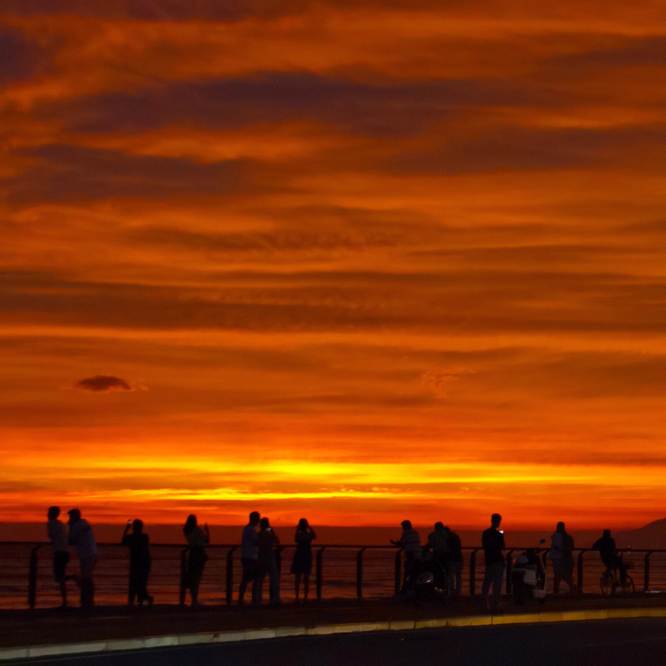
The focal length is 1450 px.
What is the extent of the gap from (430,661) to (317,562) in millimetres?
15896

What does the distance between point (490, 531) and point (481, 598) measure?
281 centimetres

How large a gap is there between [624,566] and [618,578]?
390 mm

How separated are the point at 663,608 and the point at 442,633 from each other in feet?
34.1

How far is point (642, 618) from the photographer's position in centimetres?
3000

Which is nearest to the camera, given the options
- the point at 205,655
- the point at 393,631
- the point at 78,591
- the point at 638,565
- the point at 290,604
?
the point at 205,655

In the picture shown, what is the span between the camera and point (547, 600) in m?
35.4

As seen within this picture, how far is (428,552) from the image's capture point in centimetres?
3209

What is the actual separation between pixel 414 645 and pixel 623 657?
3226 millimetres

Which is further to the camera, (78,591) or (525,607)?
(78,591)

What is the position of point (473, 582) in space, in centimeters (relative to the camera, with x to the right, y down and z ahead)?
(374, 665, 3850)

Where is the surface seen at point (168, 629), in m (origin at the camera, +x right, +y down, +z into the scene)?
(-2.57, 4.62, 22.55)

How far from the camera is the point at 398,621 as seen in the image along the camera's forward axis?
84.4 feet

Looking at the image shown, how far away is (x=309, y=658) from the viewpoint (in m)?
18.8

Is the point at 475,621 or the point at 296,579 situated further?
the point at 296,579

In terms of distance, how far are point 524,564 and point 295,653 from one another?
580 inches

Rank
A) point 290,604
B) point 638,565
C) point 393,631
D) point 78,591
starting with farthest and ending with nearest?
point 78,591, point 638,565, point 290,604, point 393,631

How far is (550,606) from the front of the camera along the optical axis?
32.2 metres

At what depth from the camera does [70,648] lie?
63.3ft

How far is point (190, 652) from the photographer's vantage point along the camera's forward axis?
64.0ft

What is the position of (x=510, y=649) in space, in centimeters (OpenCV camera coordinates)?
(254, 452, 2069)

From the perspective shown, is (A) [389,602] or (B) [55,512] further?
(A) [389,602]

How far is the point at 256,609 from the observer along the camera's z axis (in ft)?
94.8
